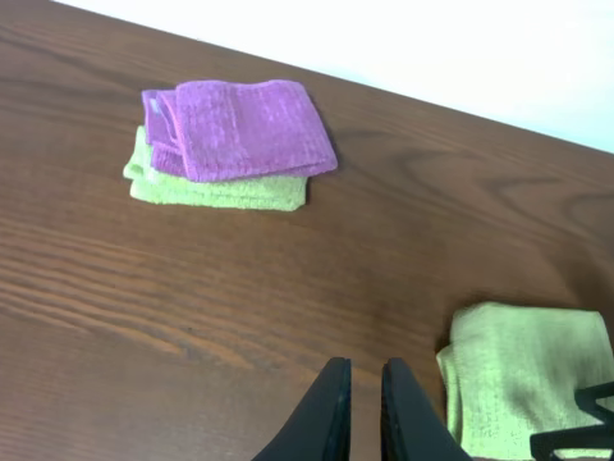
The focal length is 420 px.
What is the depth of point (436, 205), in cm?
45.5
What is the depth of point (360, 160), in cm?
46.2
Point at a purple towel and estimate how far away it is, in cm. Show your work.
Location: (242, 129)
Opposite edges: (149, 135), (321, 123)
Size in the image = √((321 - 149)² + (135 - 123)²) = 172 px
Real size ≈ 15.1 cm
Distance = focal length × real size / size in the image = 420 × 15.1 / 172 = 36.9 cm
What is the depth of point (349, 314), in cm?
38.5
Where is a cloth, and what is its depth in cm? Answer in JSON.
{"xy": [527, 354], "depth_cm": 37.1}
